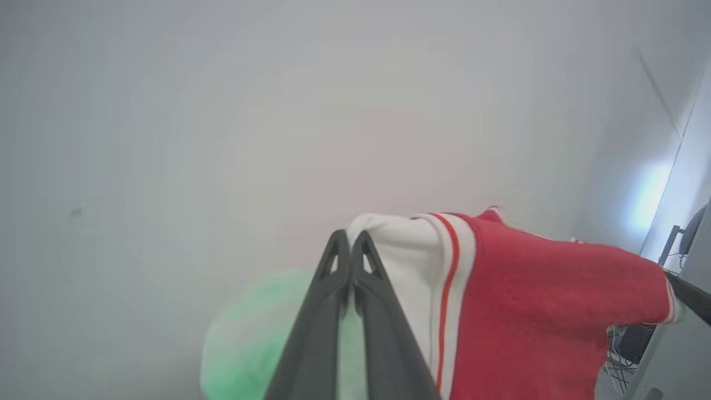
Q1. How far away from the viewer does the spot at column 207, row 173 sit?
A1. approximately 0.219 metres

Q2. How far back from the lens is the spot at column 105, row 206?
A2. approximately 0.191 metres

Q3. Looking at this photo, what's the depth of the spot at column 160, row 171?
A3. approximately 0.204 metres

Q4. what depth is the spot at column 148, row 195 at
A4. approximately 0.199 metres

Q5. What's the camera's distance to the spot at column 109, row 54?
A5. approximately 0.213 metres

